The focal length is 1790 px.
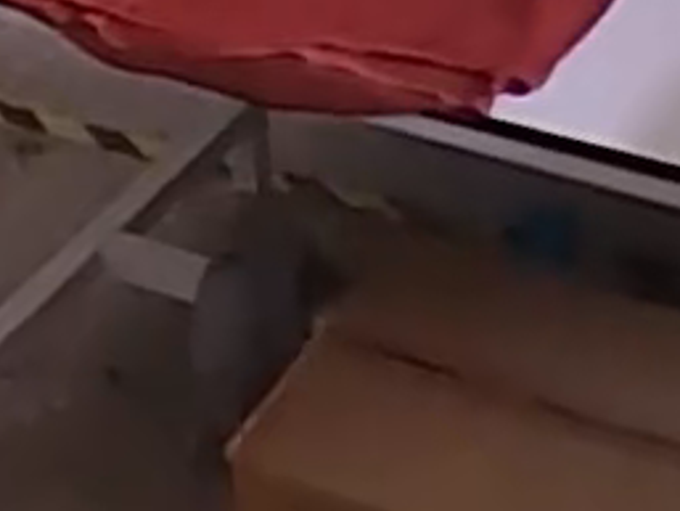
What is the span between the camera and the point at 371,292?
184.6cm

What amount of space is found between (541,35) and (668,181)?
21.5 centimetres

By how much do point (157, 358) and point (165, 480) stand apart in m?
0.247

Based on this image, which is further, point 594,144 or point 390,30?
point 390,30

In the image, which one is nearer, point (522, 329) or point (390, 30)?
point (390, 30)

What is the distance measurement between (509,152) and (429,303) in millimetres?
561

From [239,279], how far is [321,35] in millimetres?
821

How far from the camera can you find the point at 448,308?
1.804 metres

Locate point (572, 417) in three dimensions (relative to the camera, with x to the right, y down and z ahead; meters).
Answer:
(0.217, 0.150, 1.695)

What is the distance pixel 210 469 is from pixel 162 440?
91 mm

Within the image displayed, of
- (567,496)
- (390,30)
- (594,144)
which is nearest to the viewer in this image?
(594,144)

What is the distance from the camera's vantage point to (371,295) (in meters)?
1.843

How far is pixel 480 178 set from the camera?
7.633 ft

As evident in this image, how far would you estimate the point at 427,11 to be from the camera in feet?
4.543

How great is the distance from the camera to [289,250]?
2.169 metres

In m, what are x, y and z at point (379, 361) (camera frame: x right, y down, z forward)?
(0.039, 0.104, 1.785)

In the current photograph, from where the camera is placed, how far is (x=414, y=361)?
1.778 m

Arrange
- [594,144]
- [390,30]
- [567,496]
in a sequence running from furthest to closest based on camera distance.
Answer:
[567,496]
[390,30]
[594,144]

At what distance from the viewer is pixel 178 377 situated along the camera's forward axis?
2.217 meters

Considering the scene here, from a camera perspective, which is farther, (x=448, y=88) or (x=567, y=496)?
(x=567, y=496)

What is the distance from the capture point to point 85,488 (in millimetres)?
2073

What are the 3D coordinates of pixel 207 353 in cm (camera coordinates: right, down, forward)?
(-16.3, 11.9, 221.6)

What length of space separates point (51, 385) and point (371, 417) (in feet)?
2.078
